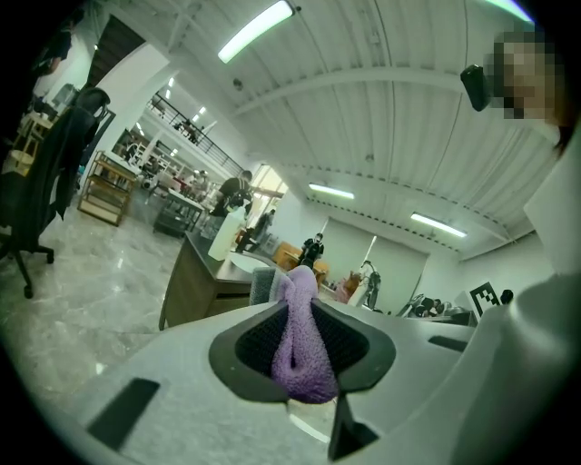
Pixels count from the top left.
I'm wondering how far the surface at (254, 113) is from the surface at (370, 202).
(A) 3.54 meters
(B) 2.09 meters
A
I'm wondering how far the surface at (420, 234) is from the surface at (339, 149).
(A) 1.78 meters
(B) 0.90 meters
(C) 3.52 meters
C
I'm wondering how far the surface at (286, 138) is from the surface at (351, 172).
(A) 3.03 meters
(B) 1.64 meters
B
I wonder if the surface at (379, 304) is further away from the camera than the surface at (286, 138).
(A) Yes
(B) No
A
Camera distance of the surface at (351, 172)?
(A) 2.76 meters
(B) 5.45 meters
A
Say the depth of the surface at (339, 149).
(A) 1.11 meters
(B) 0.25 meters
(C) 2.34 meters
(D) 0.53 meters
C
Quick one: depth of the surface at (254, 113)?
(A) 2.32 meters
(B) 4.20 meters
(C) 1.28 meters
A
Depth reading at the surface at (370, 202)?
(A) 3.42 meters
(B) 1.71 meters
A
